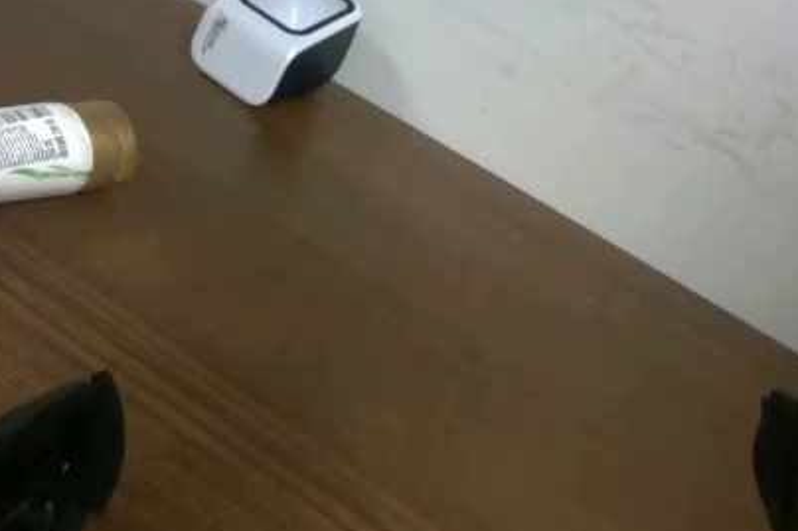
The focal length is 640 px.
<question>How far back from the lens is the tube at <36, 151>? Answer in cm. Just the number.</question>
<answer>30.6</answer>
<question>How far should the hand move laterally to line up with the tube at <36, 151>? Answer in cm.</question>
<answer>left by 18.7</answer>
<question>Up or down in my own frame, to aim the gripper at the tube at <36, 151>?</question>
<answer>down</answer>
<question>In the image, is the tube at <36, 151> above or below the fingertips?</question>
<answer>above</answer>
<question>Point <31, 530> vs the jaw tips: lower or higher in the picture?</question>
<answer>lower</answer>
